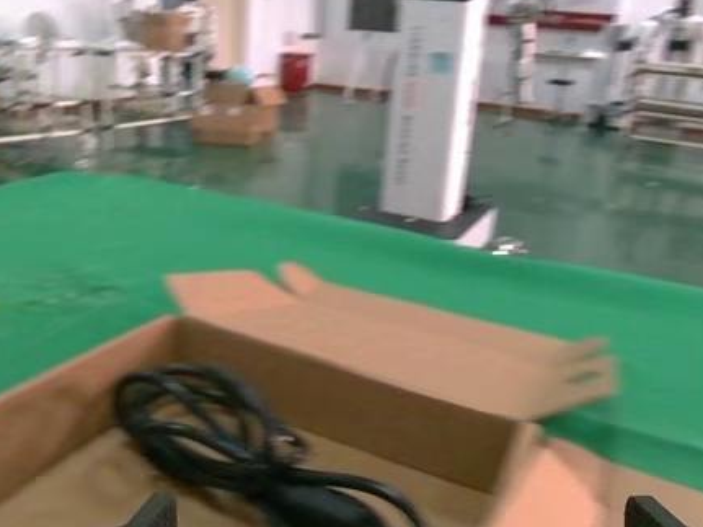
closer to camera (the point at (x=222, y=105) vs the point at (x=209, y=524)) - The point at (x=209, y=524)
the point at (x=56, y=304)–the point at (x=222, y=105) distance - 4.87 meters
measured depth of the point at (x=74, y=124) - 4.67 meters
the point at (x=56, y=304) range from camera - 0.55 meters
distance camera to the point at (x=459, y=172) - 2.60 meters
